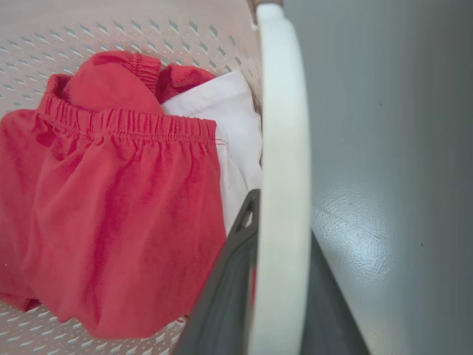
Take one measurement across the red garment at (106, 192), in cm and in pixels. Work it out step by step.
Real size: about 17.1 cm
Edge pixels: (95, 336), (117, 51)
Size in the image = sqrt((117 - 95)^2 + (336 - 51)^2) = 286 px
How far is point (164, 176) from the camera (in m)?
0.133
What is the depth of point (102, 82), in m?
0.148
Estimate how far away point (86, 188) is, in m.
0.131
